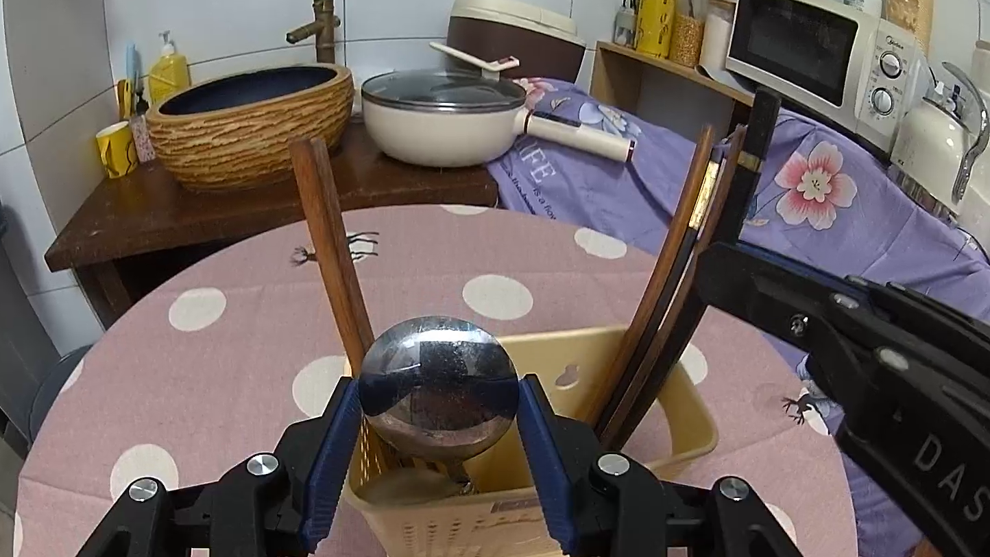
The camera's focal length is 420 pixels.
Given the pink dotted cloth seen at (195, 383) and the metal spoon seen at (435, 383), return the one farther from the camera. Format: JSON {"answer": "pink dotted cloth"}
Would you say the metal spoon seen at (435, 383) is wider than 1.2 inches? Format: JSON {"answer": true}
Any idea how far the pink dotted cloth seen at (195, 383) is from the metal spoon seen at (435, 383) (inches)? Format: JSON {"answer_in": 12.3}
